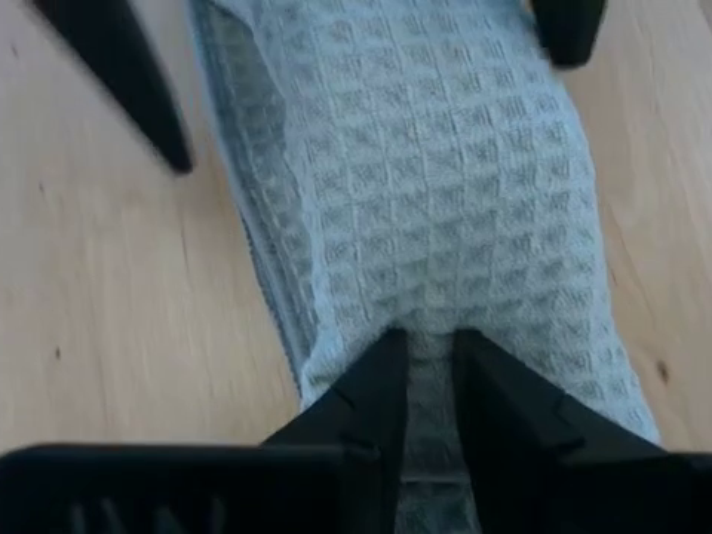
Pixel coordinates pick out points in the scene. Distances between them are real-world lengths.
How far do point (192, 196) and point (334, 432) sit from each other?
0.318ft

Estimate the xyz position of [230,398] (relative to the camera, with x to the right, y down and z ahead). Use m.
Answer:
(-0.032, 0.034, 0.125)

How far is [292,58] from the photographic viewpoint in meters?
0.104

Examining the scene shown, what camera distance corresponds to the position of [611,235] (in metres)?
0.125

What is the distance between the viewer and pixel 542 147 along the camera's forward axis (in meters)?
0.098

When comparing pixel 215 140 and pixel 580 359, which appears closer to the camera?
pixel 580 359

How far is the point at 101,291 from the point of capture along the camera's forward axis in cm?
13.4

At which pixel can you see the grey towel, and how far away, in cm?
(442, 208), 9.8 cm

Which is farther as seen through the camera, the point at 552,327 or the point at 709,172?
the point at 709,172

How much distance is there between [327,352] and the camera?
0.101 meters

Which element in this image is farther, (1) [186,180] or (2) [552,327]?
(1) [186,180]

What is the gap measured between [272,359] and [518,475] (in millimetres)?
75

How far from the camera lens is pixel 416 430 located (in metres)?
0.098

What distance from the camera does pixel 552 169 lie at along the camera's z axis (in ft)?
0.320

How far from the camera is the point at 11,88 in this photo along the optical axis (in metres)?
0.150

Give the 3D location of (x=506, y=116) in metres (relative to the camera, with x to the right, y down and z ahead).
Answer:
(0.031, -0.031, 0.098)

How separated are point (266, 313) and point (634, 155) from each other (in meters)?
0.110

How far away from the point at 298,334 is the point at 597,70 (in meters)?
0.114
